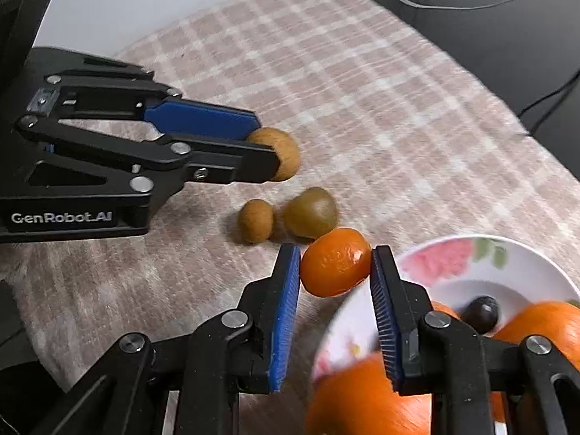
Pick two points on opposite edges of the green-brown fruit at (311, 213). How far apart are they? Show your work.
Physical size ≈ 3.4 cm
Endpoints: (286, 226), (335, 202)
Apparent size = √((335 − 286)² + (226 − 202)²) = 55 px
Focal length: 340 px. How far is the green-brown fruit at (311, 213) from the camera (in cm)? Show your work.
Depth = focal length × physical size ÷ apparent size = 340 × 3.4 ÷ 55 = 21.0 cm
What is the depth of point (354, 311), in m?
0.16
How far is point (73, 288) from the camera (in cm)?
17.8
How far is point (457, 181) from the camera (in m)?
0.24
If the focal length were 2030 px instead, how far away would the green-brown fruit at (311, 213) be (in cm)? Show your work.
Depth = focal length × physical size ÷ apparent size = 2030 × 3.4 ÷ 55 = 125.5 cm
